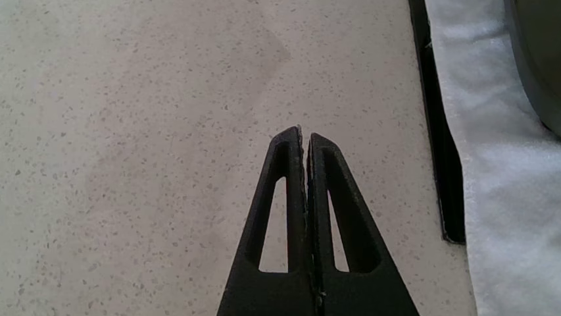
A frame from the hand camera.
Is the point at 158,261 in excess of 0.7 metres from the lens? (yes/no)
no
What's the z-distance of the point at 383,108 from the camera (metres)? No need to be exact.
Maybe 0.38 metres.
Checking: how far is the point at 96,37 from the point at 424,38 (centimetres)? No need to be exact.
Best guess: 32 centimetres.
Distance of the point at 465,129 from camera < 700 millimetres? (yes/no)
yes
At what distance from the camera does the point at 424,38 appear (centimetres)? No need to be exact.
It's 42 centimetres away.
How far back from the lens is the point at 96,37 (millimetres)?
I'd say 409 millimetres.
